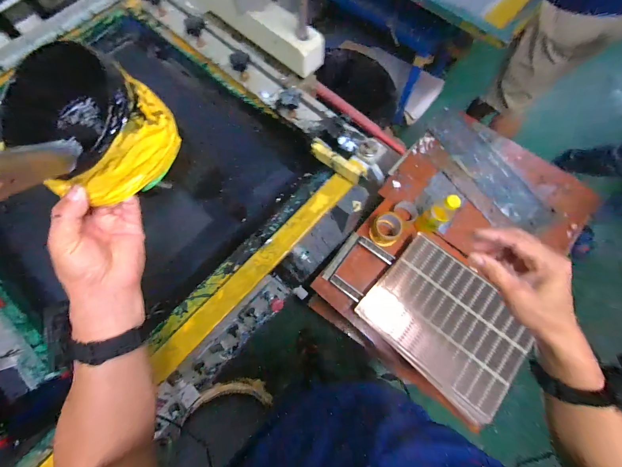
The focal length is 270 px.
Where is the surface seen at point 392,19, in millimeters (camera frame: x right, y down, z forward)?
(382, -1009, 1278)

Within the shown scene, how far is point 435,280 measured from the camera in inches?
34.02

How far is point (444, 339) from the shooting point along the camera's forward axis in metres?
0.836

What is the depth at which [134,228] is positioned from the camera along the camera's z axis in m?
0.309

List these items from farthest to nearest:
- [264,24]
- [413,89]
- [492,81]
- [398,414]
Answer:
1. [413,89]
2. [492,81]
3. [398,414]
4. [264,24]

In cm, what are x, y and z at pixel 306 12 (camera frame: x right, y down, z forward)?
(-2.4, -117.8, 144.6)

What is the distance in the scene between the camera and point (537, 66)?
104.1cm

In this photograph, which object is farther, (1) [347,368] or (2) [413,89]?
(2) [413,89]

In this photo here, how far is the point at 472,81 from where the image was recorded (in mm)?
1416

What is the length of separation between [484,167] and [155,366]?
118.7 centimetres

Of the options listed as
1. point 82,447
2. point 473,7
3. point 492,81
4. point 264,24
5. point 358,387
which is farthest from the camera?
point 492,81

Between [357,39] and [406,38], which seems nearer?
[406,38]

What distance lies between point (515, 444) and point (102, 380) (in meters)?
0.976

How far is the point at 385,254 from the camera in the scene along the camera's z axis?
931mm

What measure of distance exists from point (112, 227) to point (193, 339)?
0.238 m

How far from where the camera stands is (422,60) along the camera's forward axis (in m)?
1.396

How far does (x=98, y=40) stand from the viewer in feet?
2.423

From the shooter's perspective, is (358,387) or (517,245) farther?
(358,387)

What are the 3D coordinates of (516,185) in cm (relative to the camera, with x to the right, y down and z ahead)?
(76.9, -18.0, 101.5)

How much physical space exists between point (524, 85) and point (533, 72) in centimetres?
10.0

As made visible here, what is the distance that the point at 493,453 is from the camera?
74.9 centimetres

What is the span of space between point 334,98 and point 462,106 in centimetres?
122.2

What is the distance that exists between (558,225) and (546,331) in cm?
101.1
